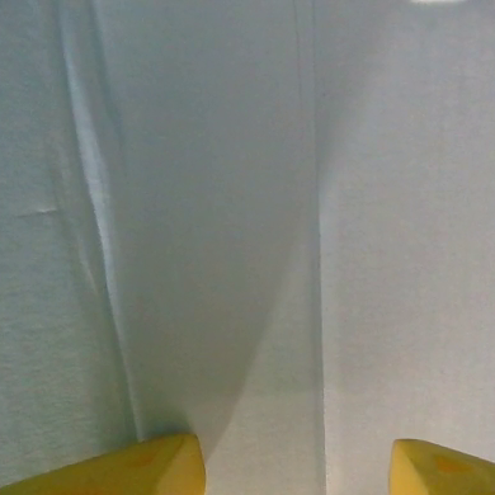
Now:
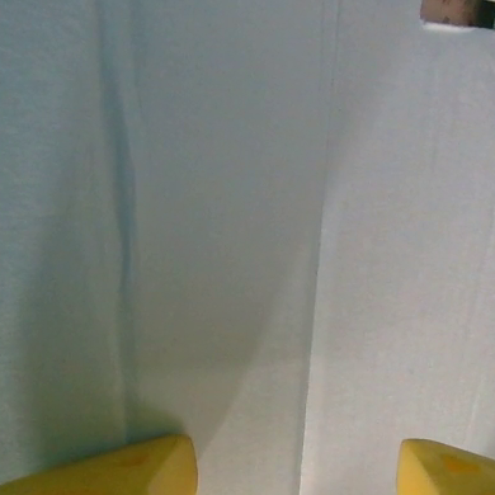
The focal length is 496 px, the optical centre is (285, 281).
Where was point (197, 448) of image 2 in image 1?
moved
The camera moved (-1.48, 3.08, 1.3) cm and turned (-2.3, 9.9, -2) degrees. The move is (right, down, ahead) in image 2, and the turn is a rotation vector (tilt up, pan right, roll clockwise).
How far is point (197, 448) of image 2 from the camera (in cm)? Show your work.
Match in image 1: it moved, so can't triangulate
Depth ≈ 9.5 cm
